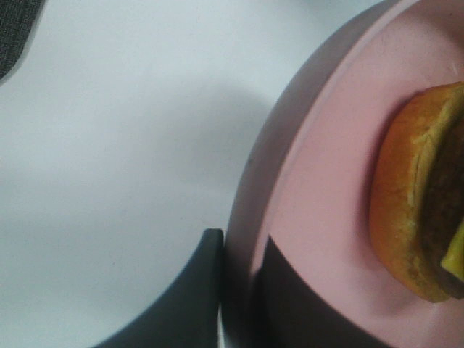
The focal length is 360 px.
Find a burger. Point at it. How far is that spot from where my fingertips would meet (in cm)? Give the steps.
Where the fingertips would meet: at (232, 254), depth ≈ 12.0 cm
Burger: at (413, 211), depth ≈ 14.4 cm
Ahead = object depth − fingertip depth = 14.4 − 12.0 = 2.4 cm
Right of the fingertips ≈ 7.2 cm
Down from the fingertips ≈ -1.1 cm
Distance = √(ahead² + right² + down²) = √(2.4² + 7.2² + (-1.1)²) = 7.7 cm
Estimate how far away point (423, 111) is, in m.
0.15
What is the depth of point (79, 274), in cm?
25.7
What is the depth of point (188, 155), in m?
0.28
